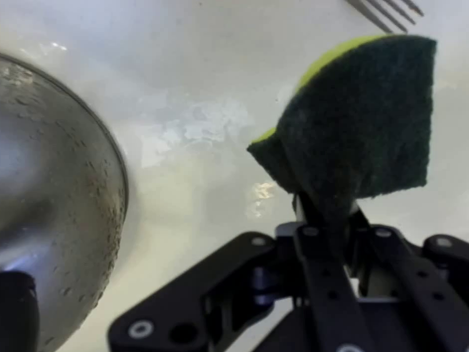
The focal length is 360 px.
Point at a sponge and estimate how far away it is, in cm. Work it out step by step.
Location: (345, 150)
Edges: (311, 199), (433, 40)
Size in pixels = sqrt((433 - 311)^2 + (199 - 40)^2) = 200 px
True size: about 6.7 cm
Distance = focal length * true size / size in pixels = 360 * 6.7 / 200 = 12.1 cm
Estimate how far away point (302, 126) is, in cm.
12.8
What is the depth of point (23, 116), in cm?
17.3
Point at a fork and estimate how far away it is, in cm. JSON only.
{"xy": [368, 16], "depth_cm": 24.1}
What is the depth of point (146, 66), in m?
0.23
